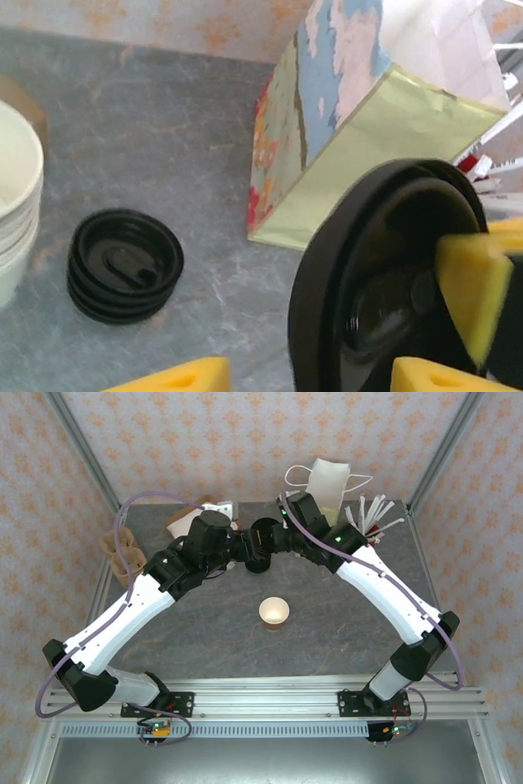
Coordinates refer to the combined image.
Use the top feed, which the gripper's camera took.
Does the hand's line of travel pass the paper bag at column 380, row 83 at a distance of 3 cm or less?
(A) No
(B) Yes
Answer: A
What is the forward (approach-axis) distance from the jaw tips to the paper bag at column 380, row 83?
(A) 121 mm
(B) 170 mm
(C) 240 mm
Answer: C
